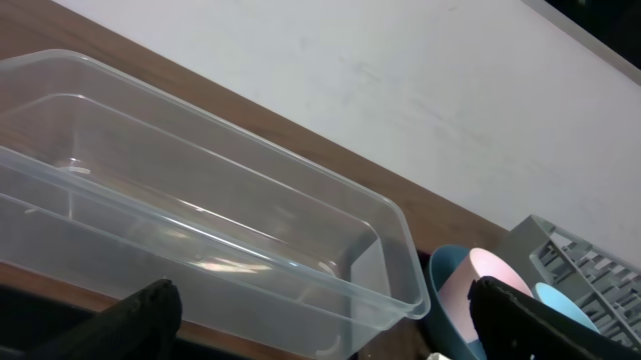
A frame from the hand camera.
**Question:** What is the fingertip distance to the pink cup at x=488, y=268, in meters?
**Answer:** 0.325 m.

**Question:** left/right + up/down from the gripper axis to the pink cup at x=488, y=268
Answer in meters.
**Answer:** Right 0.182 m, down 0.171 m.

